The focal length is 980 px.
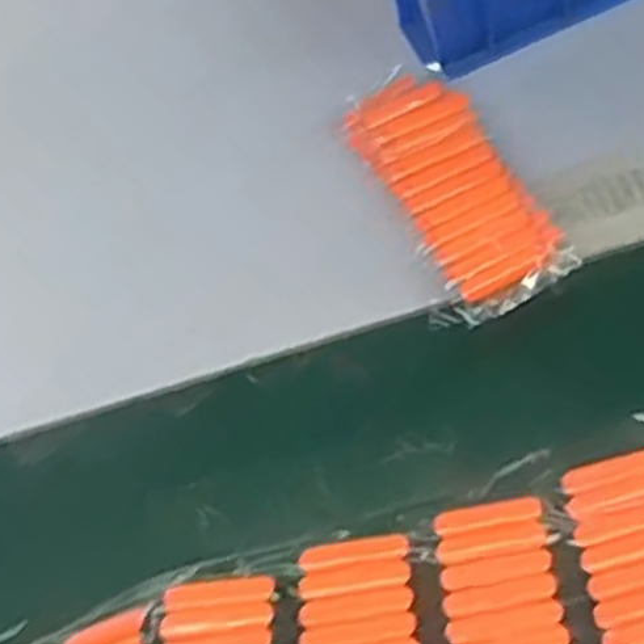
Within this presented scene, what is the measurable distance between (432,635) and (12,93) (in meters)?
0.699

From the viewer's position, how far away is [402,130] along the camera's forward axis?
720 millimetres

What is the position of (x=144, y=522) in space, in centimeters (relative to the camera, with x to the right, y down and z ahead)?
(-11.2, 12.8, 68.9)

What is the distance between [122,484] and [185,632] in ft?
0.428

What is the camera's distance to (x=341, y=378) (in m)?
0.681

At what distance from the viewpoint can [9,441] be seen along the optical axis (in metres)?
0.718

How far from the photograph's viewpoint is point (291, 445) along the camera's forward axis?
27.01 inches

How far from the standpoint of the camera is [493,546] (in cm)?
58.6

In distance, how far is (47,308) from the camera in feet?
3.246

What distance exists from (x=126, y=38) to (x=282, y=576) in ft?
2.168

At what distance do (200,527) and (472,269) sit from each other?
245mm

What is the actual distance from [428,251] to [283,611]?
0.811ft

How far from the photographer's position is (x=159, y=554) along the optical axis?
681 mm

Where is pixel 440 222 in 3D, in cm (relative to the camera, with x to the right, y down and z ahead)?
(8.3, -7.0, 68.7)

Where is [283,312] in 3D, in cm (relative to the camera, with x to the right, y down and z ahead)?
(-3.7, -1.2, 104.4)

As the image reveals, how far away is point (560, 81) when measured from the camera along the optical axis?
0.858 meters

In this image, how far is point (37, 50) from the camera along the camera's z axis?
1.020 m
